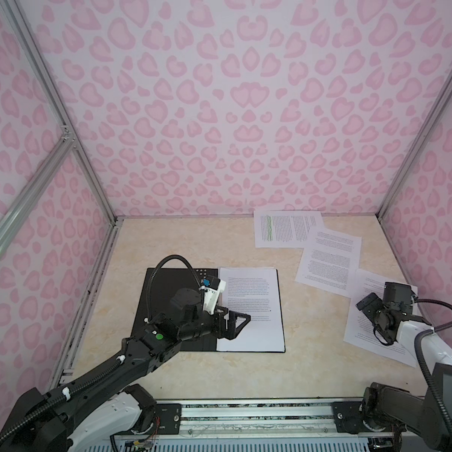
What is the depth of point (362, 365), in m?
0.84
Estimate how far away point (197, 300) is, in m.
0.63
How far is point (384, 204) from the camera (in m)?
1.22
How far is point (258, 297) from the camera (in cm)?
97.6
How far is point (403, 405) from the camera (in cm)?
56.1
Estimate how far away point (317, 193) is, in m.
1.19
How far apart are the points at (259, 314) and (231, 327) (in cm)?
28.3
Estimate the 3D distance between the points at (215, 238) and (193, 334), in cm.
55.6
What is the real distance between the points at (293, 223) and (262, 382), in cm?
64.9
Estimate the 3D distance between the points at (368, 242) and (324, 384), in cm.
59.7
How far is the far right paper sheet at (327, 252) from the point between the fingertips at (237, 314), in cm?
51.5
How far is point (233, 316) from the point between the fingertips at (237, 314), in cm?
10.1
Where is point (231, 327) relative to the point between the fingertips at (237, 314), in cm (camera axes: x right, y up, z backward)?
-1.7, -0.4, 10.3
